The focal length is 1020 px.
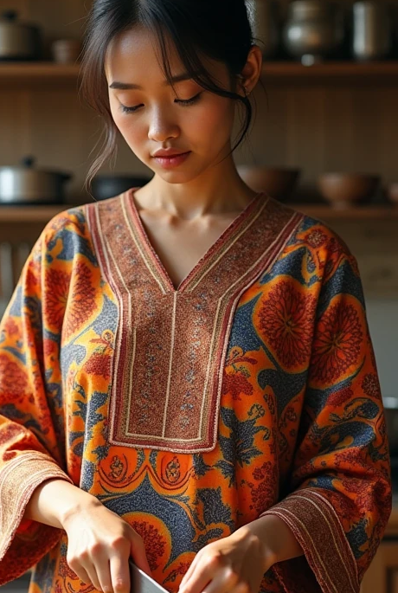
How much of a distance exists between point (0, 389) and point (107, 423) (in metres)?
0.16

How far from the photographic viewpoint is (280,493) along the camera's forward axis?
52.1 inches

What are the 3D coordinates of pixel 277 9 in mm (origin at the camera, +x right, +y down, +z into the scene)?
(214, -786, 2838)

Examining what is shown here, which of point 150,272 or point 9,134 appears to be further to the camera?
point 9,134

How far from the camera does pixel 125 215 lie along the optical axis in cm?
143

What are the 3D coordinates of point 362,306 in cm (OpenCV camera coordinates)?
(21, 1, 133)

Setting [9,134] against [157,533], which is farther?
[9,134]

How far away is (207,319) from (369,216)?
1.54 m

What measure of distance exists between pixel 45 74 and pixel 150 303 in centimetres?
158

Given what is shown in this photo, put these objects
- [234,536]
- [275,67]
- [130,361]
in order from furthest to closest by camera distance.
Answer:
[275,67] → [130,361] → [234,536]

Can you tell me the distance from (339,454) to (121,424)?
27cm

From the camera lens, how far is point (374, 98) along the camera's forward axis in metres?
2.98

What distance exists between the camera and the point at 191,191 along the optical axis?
1.41m

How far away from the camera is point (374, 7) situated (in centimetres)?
282

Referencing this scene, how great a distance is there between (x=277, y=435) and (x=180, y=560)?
0.20m

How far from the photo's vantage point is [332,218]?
2901 mm

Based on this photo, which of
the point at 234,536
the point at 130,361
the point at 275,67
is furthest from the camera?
the point at 275,67

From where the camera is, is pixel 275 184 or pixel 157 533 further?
pixel 275 184

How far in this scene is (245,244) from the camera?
1.37 metres

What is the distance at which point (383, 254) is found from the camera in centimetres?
299

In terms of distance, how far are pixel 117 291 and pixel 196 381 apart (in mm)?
167

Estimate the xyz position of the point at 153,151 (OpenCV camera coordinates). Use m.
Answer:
(-0.06, -0.18, 1.24)

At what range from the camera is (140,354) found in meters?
1.30
